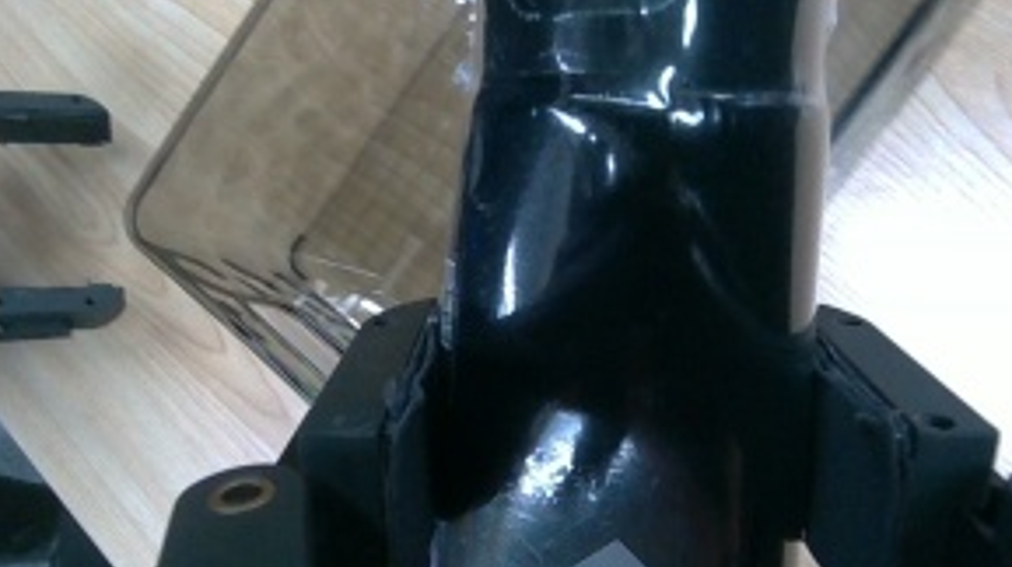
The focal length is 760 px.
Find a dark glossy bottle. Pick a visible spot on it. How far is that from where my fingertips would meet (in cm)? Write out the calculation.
Where the fingertips would meet: at (605, 358), depth: about 11.2 cm
Dark glossy bottle: at (621, 446), depth: about 7.8 cm
Forward = object depth - fingertip depth = 7.8 - 11.2 = -3.4 cm
Right of the fingertips: about -0.1 cm
Down from the fingertips: about 0.7 cm
Total distance = sqrt(forward^2 + right^2 + down^2) = sqrt((-3.4)^2 + (-0.1)^2 + 0.7^2) = 3.5 cm
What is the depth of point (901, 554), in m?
0.072
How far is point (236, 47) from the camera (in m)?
0.221
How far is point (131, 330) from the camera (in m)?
0.318
